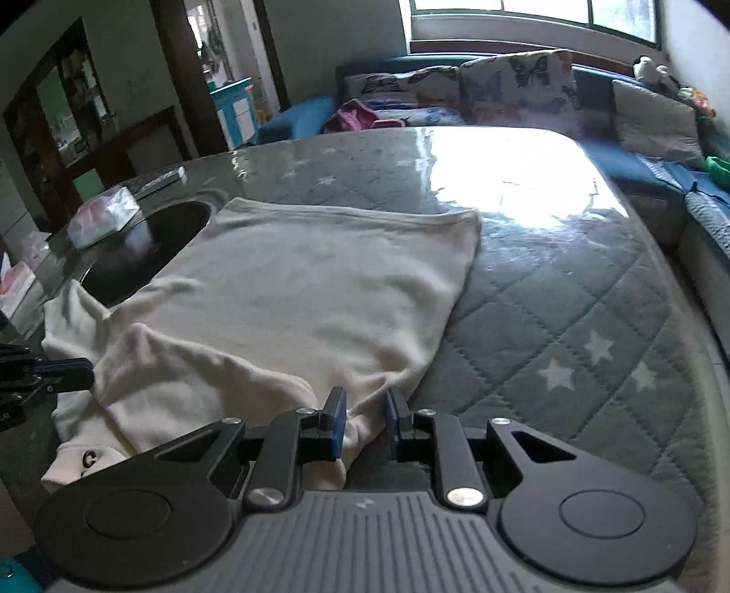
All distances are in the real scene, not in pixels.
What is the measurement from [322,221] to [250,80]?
3438 millimetres

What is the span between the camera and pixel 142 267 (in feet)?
1.130

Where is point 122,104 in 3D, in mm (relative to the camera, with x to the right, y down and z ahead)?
(-1915, -1661, 1725)

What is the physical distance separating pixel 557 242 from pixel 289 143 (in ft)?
1.623

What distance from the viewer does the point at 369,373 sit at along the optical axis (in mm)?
185

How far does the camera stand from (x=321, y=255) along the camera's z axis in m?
0.270

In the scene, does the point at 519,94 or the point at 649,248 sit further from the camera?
the point at 519,94

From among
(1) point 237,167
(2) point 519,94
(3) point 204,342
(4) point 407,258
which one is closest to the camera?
(3) point 204,342

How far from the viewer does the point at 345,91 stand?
1514mm

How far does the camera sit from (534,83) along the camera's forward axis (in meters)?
1.215

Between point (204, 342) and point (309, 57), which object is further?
point (309, 57)

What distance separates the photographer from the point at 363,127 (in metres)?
1.316

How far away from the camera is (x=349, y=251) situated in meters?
0.268

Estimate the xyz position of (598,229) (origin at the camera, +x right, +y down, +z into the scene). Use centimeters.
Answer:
(21.6, -8.1, 25.4)

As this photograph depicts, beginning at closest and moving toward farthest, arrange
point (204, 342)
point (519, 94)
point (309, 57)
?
1. point (204, 342)
2. point (519, 94)
3. point (309, 57)

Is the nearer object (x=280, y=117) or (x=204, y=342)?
(x=204, y=342)

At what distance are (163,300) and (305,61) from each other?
6.442 ft

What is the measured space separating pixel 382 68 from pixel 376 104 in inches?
12.08

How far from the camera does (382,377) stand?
0.591ft

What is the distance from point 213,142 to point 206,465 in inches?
107.01

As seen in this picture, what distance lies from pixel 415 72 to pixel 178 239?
62.55 inches

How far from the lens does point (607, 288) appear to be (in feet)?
0.678

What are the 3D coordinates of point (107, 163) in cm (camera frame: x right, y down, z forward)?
(-221.7, -129.8, 202.7)
